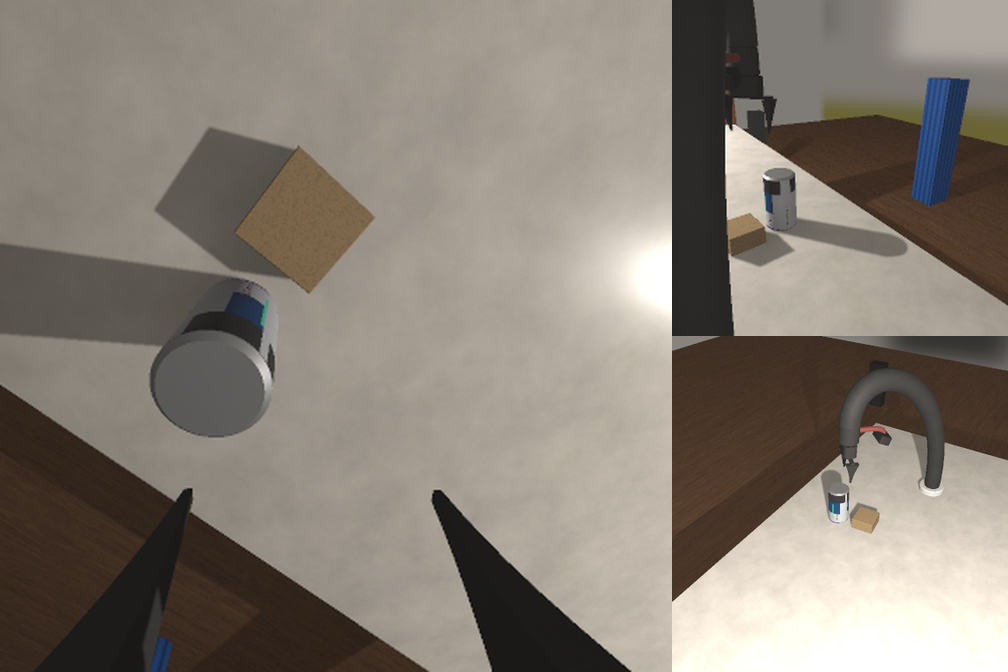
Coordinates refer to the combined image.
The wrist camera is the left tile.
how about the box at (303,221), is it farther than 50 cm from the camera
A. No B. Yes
A
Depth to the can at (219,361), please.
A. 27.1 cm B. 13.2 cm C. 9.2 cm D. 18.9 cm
D
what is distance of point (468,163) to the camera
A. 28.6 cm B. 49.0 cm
A
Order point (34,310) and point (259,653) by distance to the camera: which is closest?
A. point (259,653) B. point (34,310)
B
